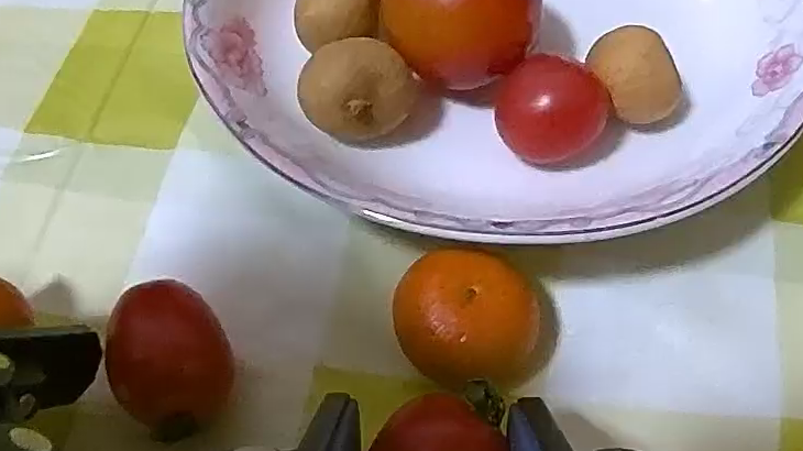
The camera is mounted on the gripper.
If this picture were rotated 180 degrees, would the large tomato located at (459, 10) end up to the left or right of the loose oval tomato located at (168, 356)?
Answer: left
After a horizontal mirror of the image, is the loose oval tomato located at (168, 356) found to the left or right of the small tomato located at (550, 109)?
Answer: right
